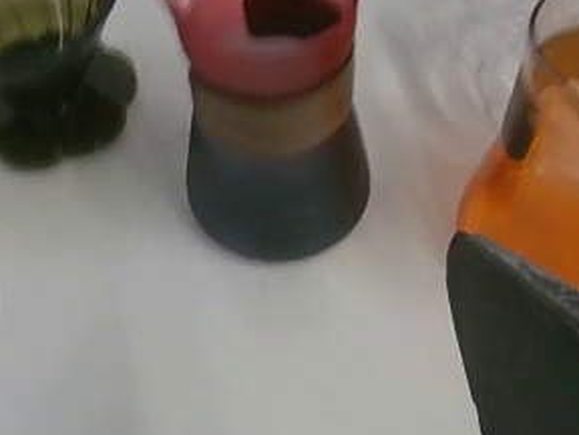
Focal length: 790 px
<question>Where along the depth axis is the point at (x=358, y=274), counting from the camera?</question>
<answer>0.368 m.</answer>
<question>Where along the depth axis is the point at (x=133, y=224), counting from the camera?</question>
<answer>0.388 m.</answer>
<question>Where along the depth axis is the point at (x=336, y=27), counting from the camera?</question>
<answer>0.279 m.</answer>
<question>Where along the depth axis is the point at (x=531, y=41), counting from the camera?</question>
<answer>0.272 m.</answer>
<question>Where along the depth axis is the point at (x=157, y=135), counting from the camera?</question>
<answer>0.418 m.</answer>
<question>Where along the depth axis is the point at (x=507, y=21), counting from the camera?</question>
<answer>0.457 m.</answer>
